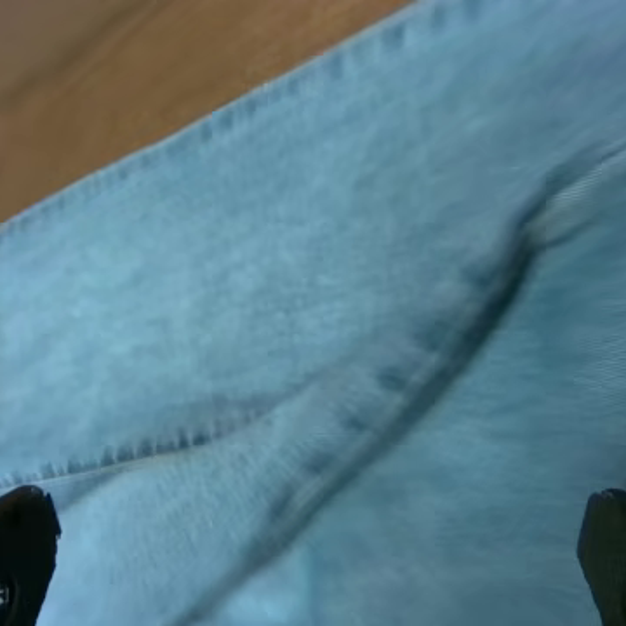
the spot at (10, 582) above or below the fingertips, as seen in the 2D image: Below.
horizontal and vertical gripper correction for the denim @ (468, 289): Right by 4.5 cm; up by 0.6 cm.
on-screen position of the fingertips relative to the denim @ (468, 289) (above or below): Below.
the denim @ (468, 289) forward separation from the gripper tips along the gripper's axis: 8.6 cm.
